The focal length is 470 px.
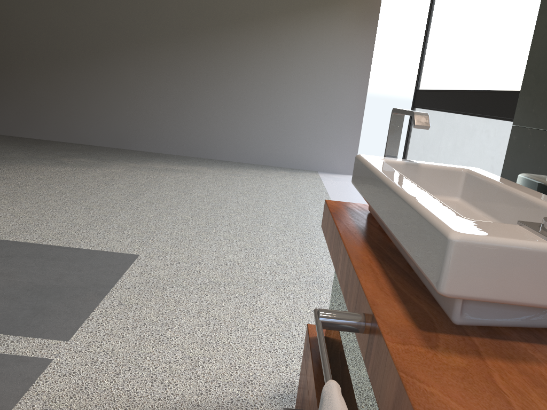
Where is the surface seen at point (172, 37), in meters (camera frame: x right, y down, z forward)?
(-1.26, -2.03, 5.90)

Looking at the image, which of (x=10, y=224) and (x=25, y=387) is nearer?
(x=25, y=387)

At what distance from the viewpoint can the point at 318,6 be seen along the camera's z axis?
581cm

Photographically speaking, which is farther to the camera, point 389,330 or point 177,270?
point 177,270

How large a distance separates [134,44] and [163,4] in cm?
61

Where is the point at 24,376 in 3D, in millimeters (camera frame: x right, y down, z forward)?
(-814, 577, 1548)

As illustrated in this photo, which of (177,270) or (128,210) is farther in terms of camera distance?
(128,210)

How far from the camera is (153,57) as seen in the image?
19.6ft

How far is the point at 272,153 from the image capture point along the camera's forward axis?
245 inches

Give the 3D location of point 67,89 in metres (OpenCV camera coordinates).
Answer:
(-2.64, -1.41, 6.06)

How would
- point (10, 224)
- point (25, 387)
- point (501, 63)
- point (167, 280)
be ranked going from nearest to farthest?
point (25, 387) < point (167, 280) < point (10, 224) < point (501, 63)

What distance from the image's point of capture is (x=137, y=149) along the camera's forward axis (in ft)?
20.4

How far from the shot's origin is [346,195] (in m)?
4.99

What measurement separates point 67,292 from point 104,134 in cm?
443

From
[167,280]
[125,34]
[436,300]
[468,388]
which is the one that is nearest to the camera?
[468,388]

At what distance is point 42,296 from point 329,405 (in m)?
1.91

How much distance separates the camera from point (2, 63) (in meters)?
5.99

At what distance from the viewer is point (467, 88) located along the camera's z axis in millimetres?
3737

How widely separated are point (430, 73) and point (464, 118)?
76 centimetres

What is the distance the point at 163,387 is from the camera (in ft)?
5.17

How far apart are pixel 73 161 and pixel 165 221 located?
2.24 m

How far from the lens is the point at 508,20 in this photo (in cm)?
337

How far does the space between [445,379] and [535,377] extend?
12 centimetres
